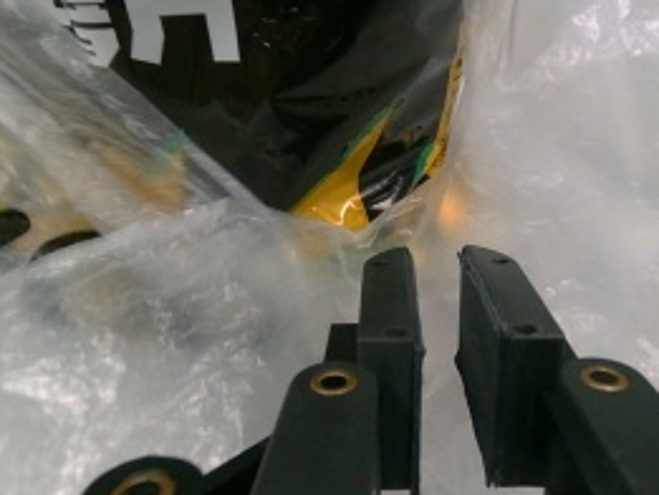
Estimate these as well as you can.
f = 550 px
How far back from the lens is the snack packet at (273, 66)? 10.4 cm
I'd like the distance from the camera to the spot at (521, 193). 18.5 cm
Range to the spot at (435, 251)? 17.7 cm
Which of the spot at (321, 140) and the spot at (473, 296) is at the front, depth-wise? the spot at (473, 296)
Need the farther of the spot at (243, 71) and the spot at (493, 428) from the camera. the spot at (243, 71)
